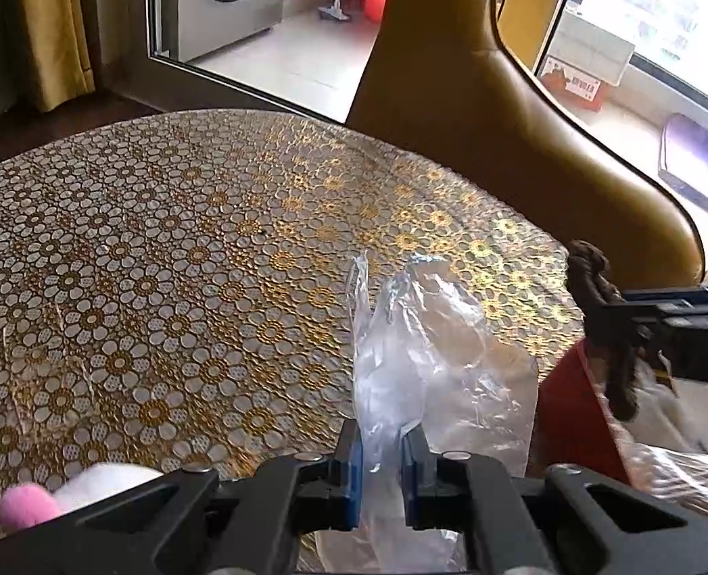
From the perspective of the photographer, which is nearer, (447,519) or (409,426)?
(447,519)

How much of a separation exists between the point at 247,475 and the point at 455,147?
57.6 centimetres

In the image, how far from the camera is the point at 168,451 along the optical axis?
273 millimetres

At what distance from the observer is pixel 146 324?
0.33m

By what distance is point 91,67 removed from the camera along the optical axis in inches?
50.59

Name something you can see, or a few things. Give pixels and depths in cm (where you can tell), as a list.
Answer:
- crumpled clear plastic bag (440, 361)
- mustard chair (487, 132): 67.2 cm
- gold floral cloth (115, 301): 33.5 cm
- pink-and-white plush (48, 496): 15.5 cm
- hair tie (589, 273)
- red box (582, 422): 27.4 cm

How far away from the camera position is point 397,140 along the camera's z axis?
758 mm

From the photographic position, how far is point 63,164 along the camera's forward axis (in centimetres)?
42.1

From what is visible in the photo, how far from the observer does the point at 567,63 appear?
181.8 centimetres

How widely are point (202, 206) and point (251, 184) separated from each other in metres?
0.05

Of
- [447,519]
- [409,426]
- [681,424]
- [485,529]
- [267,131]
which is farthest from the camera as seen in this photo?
[267,131]

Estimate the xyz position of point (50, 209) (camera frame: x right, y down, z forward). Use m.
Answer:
(-0.266, -0.071, 0.383)

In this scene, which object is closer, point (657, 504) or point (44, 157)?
point (657, 504)

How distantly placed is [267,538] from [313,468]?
33 mm

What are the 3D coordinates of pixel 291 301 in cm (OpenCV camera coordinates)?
(-4.5, 1.0, 35.7)

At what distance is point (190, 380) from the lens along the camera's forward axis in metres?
0.31

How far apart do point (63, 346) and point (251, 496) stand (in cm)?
28.8

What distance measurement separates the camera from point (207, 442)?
28.1 centimetres
